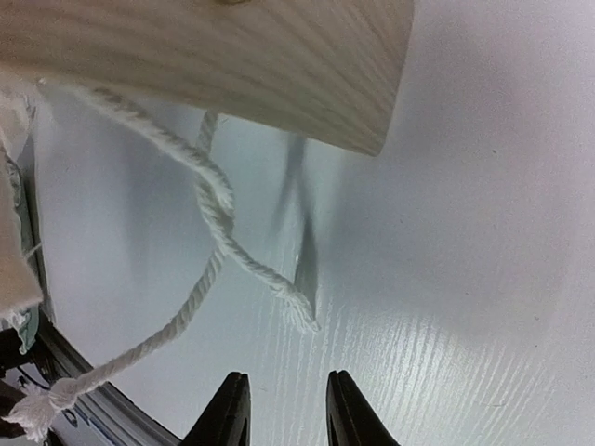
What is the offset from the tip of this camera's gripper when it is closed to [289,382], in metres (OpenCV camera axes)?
(0.000, 0.036, 0.070)

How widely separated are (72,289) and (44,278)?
103mm

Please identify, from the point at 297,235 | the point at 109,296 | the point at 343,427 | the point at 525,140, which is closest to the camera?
the point at 343,427

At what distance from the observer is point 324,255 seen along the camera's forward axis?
145mm

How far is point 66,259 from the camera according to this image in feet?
0.928

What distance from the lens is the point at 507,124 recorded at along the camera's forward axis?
102 mm

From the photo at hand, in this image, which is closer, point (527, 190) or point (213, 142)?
point (527, 190)

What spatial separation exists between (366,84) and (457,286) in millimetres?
87

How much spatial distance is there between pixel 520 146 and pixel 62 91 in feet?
1.283

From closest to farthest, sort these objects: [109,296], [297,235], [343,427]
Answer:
[343,427] → [297,235] → [109,296]

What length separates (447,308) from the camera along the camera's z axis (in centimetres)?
12.1

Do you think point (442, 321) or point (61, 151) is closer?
point (442, 321)

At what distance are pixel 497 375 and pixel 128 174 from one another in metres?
0.253

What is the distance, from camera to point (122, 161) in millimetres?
211

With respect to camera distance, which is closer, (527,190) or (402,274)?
(527,190)

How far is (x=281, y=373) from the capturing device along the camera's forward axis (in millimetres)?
164

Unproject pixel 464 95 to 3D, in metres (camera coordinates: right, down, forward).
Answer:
(0.069, -0.051, 0.108)

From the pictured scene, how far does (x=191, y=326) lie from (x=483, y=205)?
17.9 cm

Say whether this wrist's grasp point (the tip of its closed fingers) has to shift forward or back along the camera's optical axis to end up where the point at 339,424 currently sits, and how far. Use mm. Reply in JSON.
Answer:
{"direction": "back", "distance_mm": 21}

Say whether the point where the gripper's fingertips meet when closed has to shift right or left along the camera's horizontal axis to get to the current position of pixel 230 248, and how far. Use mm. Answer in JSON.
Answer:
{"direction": "left", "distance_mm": 32}

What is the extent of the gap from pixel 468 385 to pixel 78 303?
347 mm

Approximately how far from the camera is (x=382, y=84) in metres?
0.106

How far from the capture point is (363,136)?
0.353 feet

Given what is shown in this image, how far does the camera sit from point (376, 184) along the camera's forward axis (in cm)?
13.0

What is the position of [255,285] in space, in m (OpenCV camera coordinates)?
(-0.019, 0.033, 0.165)

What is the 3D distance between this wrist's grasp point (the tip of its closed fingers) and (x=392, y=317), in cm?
6.1

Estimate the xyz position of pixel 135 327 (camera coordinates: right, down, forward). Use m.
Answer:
(-0.126, 0.084, 0.228)
